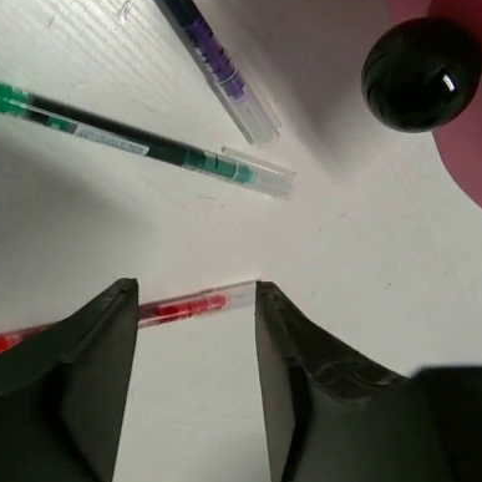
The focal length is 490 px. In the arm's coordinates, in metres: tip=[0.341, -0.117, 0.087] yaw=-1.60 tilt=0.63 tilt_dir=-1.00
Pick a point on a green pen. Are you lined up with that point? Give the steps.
Green pen: pixel (141, 142)
Spot straight below the gripper: (108, 197)
Offset right in the picture ~ 0.013 m
Offset up in the picture ~ 0.024 m
Picture right, in the arm's axes = (cos(yaw), sin(yaw)) = (cos(-1.60), sin(-1.60)) = (-0.029, -1.000)
Picture up, in the arm's axes = (-sin(yaw), cos(yaw)) = (1.000, -0.029)
Move = offset right * picture right + offset up * picture up = 0.013 * (-0.029, -1.000) + 0.024 * (1.000, -0.029) = (0.024, -0.014) m
Goal = tip + move = (0.341, -0.117) + (0.024, -0.014) = (0.365, -0.131) m
Length of the move = sqrt(0.024**2 + (-0.014)**2) = 0.028 m
Lined up (within 0.02 m)? 0.028 >= 0.02, so no
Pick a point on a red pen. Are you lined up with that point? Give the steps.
Red pen: pixel (189, 303)
Spot straight below the gripper: (108, 197)
Offset right in the picture ~ 0.034 m
Offset up in the picture ~ -0.067 m
Picture right, in the arm's axes = (cos(yaw), sin(yaw)) = (cos(-1.60), sin(-1.60)) = (-0.029, -1.000)
Picture up, in the arm's axes = (-sin(yaw), cos(yaw)) = (1.000, -0.029)
Move = offset right * picture right + offset up * picture up = 0.034 * (-0.029, -1.000) + (-0.067) * (1.000, -0.029) = (-0.068, -0.032) m
Goal = tip + move = (0.341, -0.117) + (-0.068, -0.032) = (0.273, -0.149) m
Length of the move = sqrt((-0.068)**2 + (-0.032)**2) = 0.075 m
Lined up (within 0.02 m)? 0.075 >= 0.02, so no
